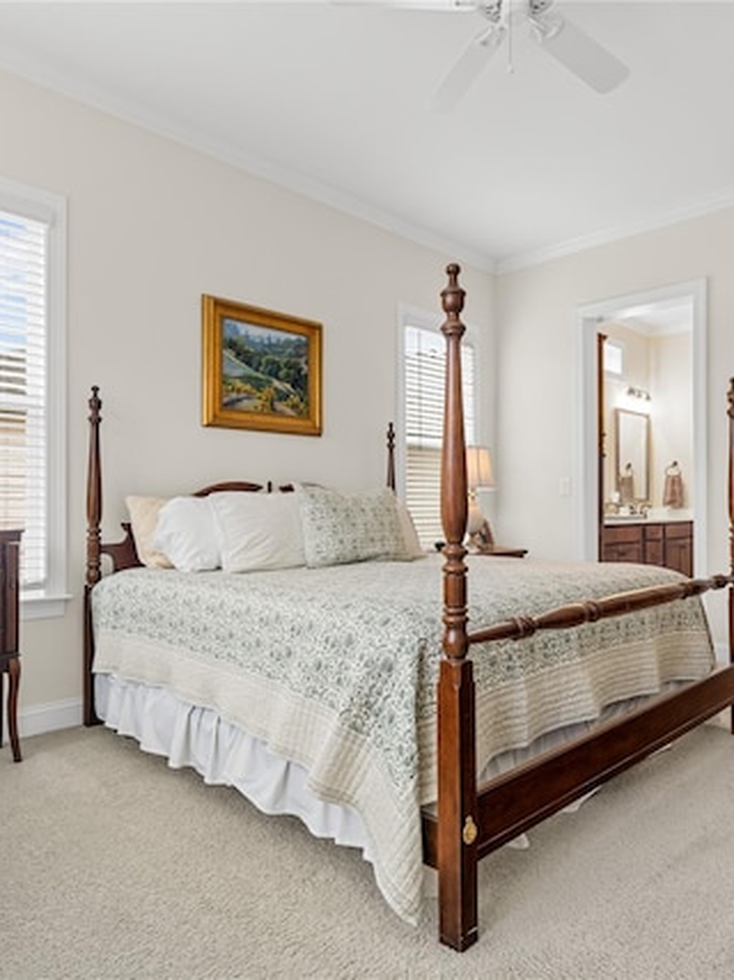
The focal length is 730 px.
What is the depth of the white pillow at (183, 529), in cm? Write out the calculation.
Opposite edges: (187, 496), (187, 572)
Actual size: about 33.3 cm
Apparent size = 572 - 496 = 76 px
Distance = focal length * actual size / apparent size = 730 * 33.3 / 76 = 319.9 cm
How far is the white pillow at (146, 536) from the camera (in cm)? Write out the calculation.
Opposite edges: (147, 495), (150, 568)
Actual size: about 33.3 cm
Apparent size = sqrt((150 - 147)^2 + (568 - 495)^2) = 73 px
Distance = focal length * actual size / apparent size = 730 * 33.3 / 73 = 333.0 cm
